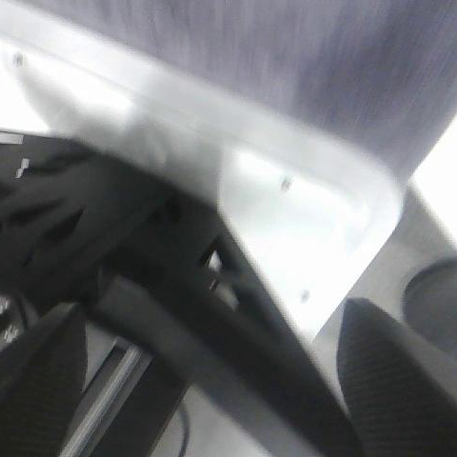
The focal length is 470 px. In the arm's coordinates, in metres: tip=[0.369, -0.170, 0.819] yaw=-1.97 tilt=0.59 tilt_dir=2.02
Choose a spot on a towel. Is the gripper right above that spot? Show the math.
Towel: pixel (286, 57)
Going straight down, the gripper lands at: (297, 152)
Offset right in the image ≈ -0.009 m
Offset up in the image ≈ 0.035 m
Image right, in the arm's axes = (cos(yaw), sin(yaw)) = (cos(-1.97), sin(-1.97)) = (-0.389, -0.921)
Image up, in the arm's axes = (-sin(yaw), cos(yaw)) = (0.921, -0.389)
Move = offset right * image right + offset up * image up = -0.009 * (-0.389, -0.921) + 0.035 * (0.921, -0.389) = (0.036, -0.005) m
Target = tip + move = (0.369, -0.170) + (0.036, -0.005) = (0.405, -0.175) m
Distance to move = sqrt(0.036^2 + (-0.005)^2) = 0.036 m
Lined up (within 0.02 m)? 0.036 >= 0.02, so no
